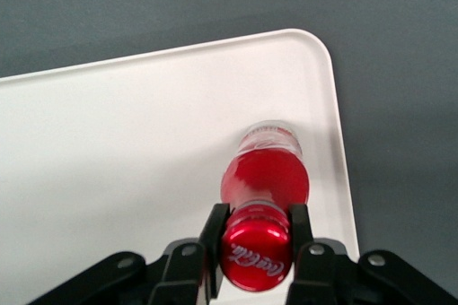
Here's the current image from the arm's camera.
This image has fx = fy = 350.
Prompt: How wide is the cap at x=257, y=247, so I know how far to open the claw?
A: 5.0 cm B: 2.4 cm
Response: B: 2.4 cm

Prompt: How far is the bottle from me, looking through this camera?
A: 31.9 cm B: 15.9 cm
Response: B: 15.9 cm

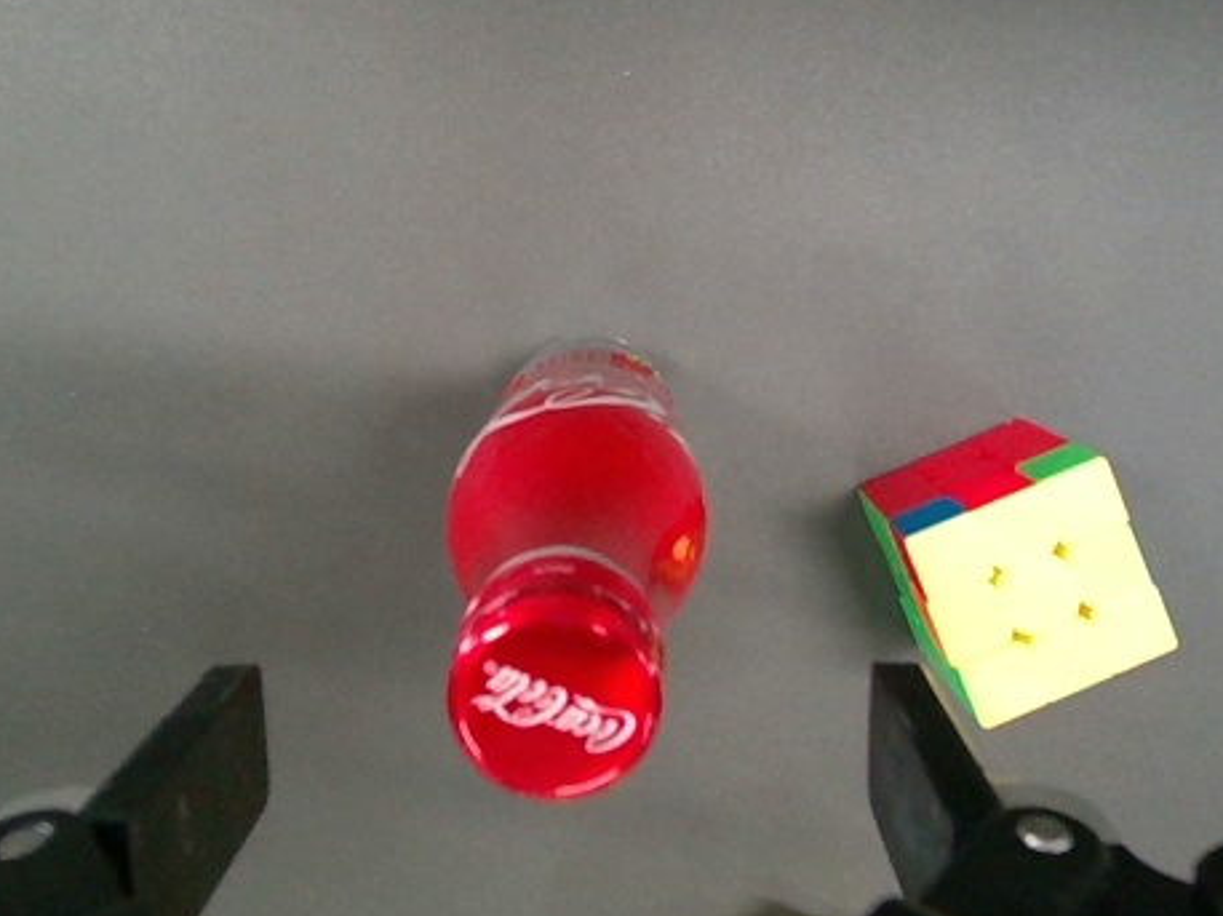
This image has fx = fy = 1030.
Prompt: How far is the cap at x=559, y=655 from me, looking through this camera?
A: 2.1 cm B: 11.9 cm C: 3.7 cm D: 6.6 cm
Response: B: 11.9 cm

